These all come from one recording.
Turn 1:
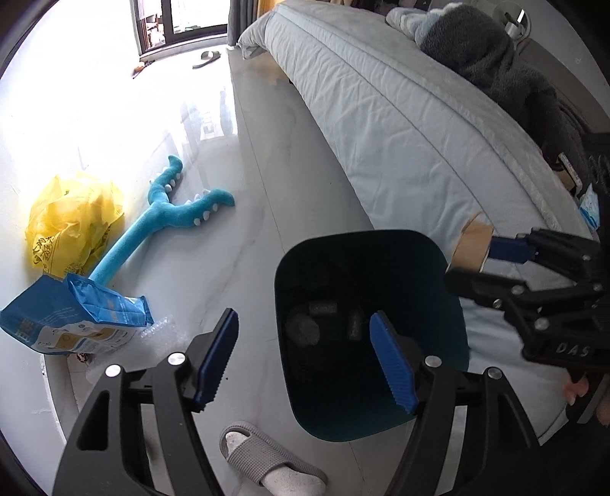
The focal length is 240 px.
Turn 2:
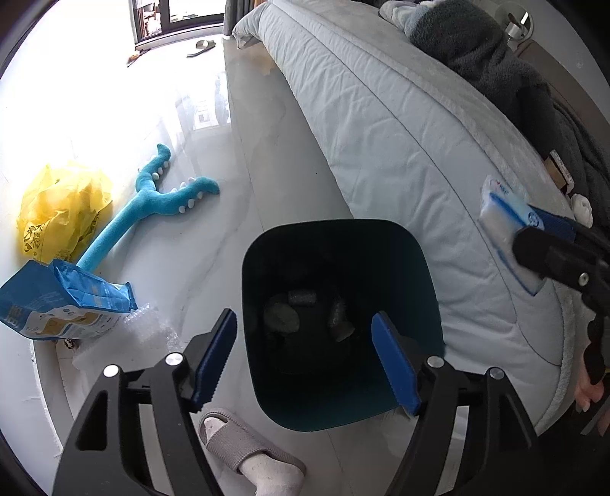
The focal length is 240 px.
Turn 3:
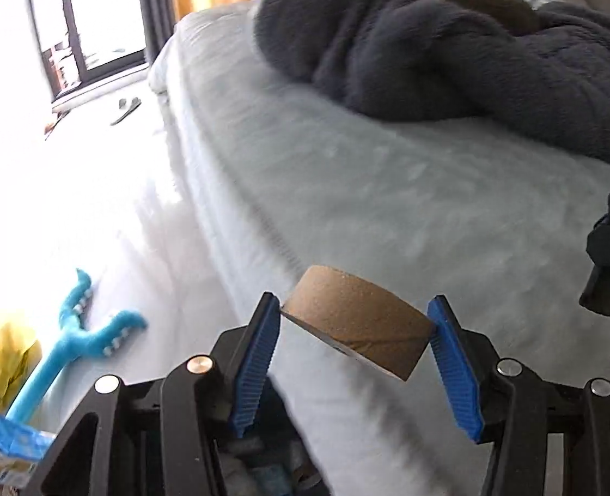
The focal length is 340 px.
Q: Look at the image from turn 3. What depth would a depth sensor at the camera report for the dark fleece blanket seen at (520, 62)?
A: Roughly 23.8 cm.
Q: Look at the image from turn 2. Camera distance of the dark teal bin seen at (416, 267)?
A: Roughly 27.4 cm.
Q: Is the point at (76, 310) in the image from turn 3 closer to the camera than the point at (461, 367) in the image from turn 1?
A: No.
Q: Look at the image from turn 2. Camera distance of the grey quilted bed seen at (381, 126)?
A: Roughly 26.3 cm.
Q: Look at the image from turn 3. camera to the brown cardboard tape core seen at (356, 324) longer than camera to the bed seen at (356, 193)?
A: No.
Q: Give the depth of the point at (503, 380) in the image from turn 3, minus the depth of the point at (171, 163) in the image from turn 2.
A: -52.1 cm.
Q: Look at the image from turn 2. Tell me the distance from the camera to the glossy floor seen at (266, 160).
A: Roughly 63.9 cm.
